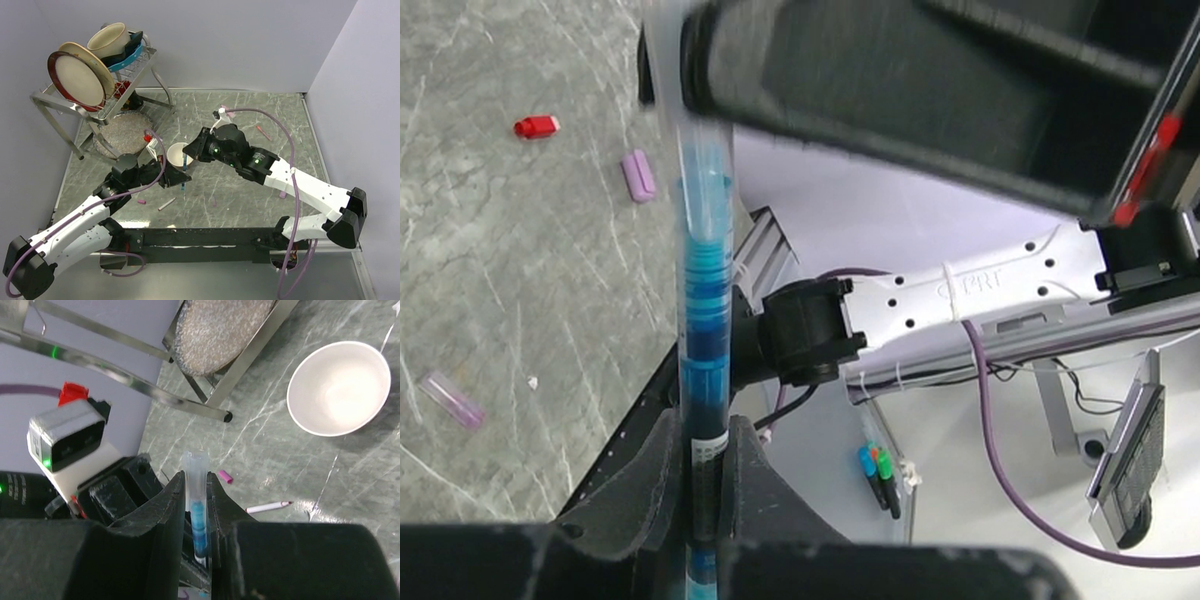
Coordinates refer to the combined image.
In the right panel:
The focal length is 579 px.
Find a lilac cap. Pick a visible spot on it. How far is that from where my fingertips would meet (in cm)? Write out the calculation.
Where the fingertips would meet: pixel (714, 425), depth ≈ 14.9 cm
Lilac cap: pixel (640, 177), depth ≈ 52.2 cm
Forward = object depth - fingertip depth = 52.2 - 14.9 = 37.3 cm
Right of the fingertips ≈ -8.2 cm
Down from the fingertips ≈ -18.1 cm
Total distance = √(forward² + right² + down²) = √(37.3² + (-8.2)² + (-18.1)²) = 42.3 cm
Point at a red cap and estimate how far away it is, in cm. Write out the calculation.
Location: (536, 126)
Opposite edges: (514, 126), (558, 126)
Size in the image = 558 - 514 = 44 px
True size ≈ 3.4 cm
Distance = focal length · true size / size in the image = 579 · 3.4 / 44 = 44.7 cm
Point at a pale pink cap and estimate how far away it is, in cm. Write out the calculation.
Location: (455, 402)
Opposite edges: (427, 377), (479, 424)
Size in the image = √((479 - 427)² + (424 - 377)²) = 70 px
True size ≈ 3.9 cm
Distance = focal length · true size / size in the image = 579 · 3.9 / 70 = 32.3 cm
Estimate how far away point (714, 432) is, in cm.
11.4
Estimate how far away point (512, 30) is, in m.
0.448
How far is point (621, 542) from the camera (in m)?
0.073
